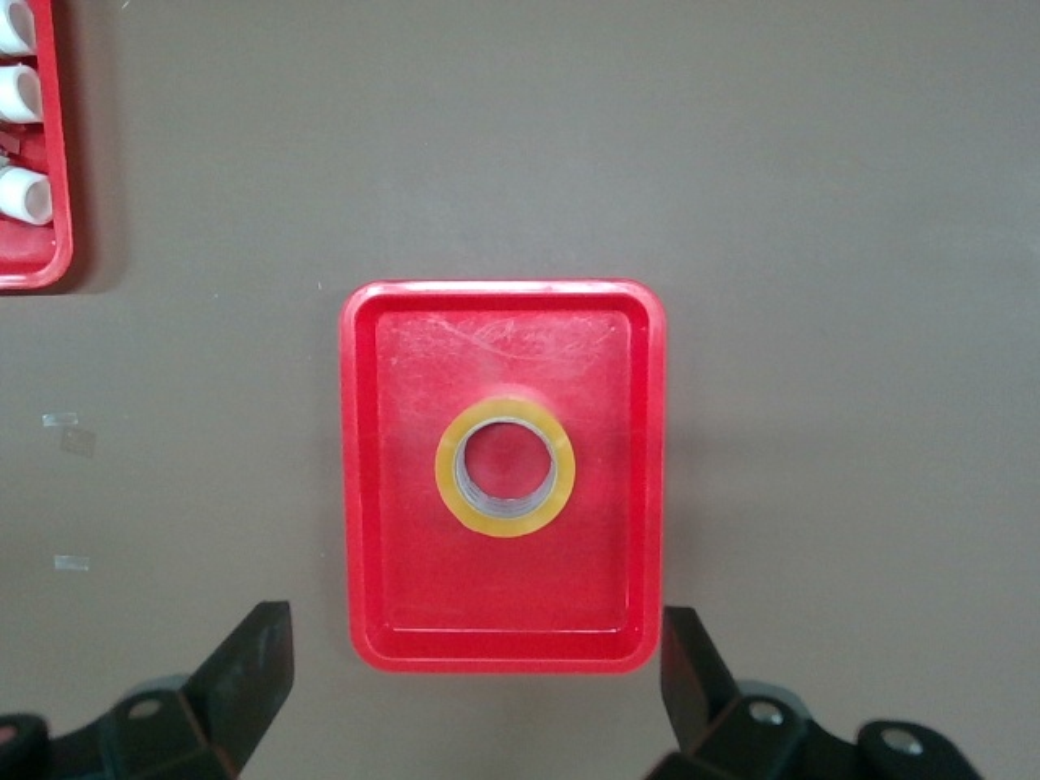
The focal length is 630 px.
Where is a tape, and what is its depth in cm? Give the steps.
Location: (493, 515)
Edges: (505, 397), (505, 537)
Apparent size = 537 - 397 = 140 px
Physical size ≈ 11.2 cm
Distance = focal length · physical size / apparent size = 630 · 11.2 / 140 = 50.4 cm
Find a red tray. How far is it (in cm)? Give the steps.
Location: (561, 593)
Edges: (502, 281), (502, 671)
Apparent size = 671 - 281 = 390 px
Physical size ≈ 33.1 cm
Distance = focal length · physical size / apparent size = 630 · 33.1 / 390 = 53.5 cm
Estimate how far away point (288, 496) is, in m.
0.559
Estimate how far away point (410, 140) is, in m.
0.528
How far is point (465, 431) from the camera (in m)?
0.495
